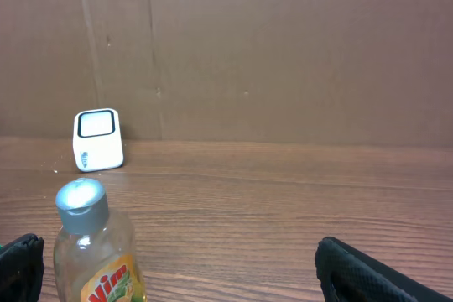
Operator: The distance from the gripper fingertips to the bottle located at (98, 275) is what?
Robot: About 11.2 centimeters straight-line.
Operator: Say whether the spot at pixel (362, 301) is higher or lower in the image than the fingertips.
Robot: In the image, the spot at pixel (362, 301) appears lower than the fingertips.
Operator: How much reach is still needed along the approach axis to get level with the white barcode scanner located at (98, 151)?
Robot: It's 39.1 centimeters.
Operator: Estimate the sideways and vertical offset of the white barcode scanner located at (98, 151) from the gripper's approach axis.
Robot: Go 16.8 centimeters left and 14.3 centimeters down.
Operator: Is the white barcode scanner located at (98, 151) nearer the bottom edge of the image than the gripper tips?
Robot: No.
